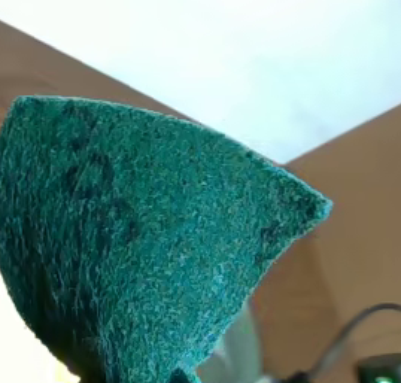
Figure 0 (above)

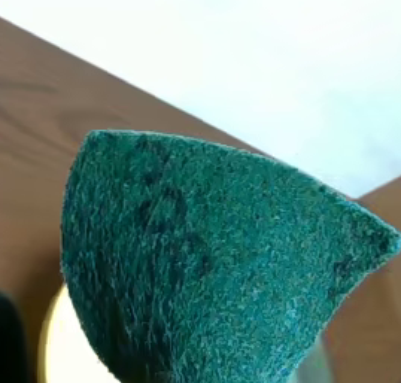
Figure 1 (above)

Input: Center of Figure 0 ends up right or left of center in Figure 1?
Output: right
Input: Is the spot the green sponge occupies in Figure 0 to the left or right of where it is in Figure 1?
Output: left
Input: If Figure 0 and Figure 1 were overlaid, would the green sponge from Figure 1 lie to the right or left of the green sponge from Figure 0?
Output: right
